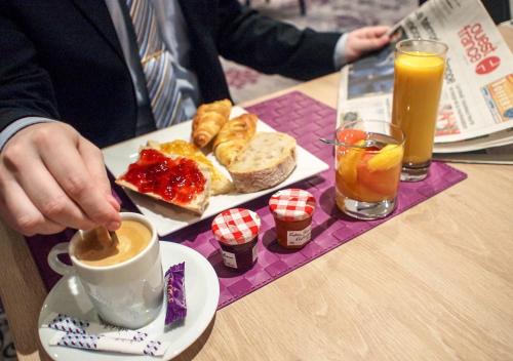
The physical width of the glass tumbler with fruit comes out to 5.9 cm.
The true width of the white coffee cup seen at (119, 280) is 8.3 cm.
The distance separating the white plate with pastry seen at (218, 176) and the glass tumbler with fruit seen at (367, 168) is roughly 16.0 cm.
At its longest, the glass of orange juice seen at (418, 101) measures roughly 13.5 cm.
